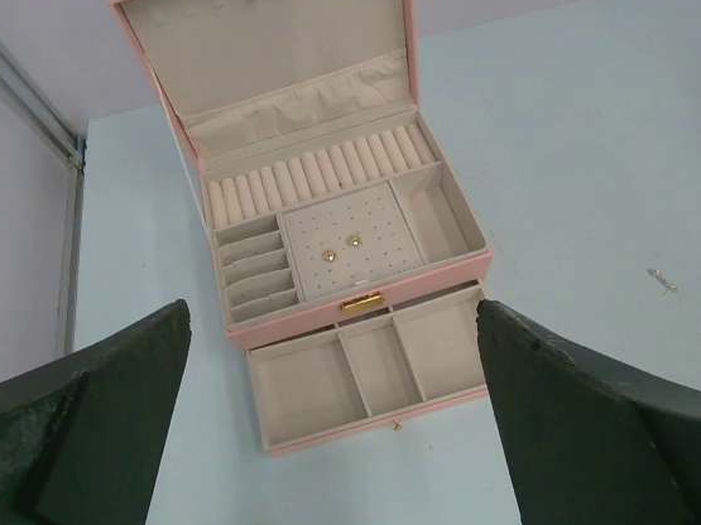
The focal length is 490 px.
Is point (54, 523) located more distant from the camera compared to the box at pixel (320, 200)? No.
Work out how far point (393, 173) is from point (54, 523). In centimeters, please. 41.6 cm.
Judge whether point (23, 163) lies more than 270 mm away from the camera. Yes.
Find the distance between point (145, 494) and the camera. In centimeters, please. 11.8 cm.
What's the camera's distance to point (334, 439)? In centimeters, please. 42.4 cm.
